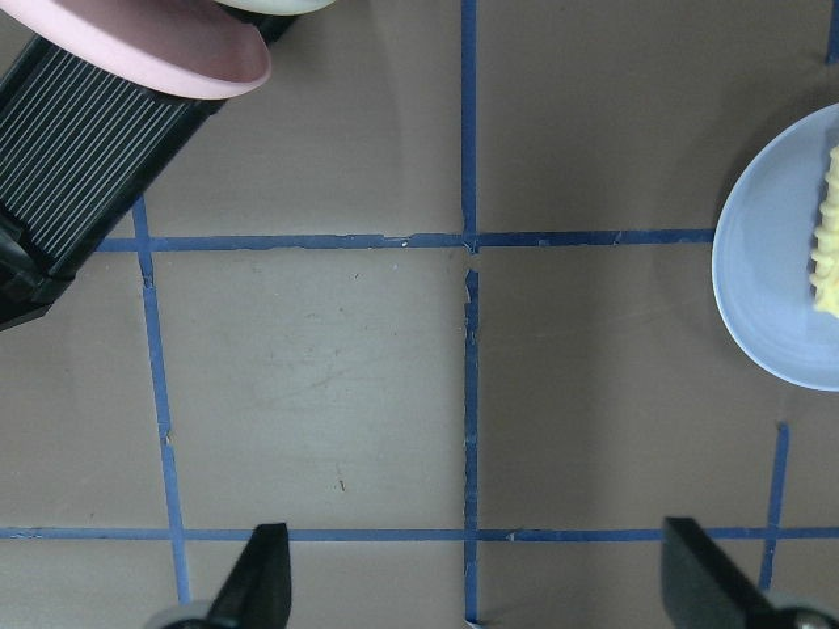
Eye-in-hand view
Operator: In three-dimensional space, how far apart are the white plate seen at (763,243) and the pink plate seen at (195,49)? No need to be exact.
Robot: Approx. 0.39 m
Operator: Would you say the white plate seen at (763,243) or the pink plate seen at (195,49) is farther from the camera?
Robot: The white plate
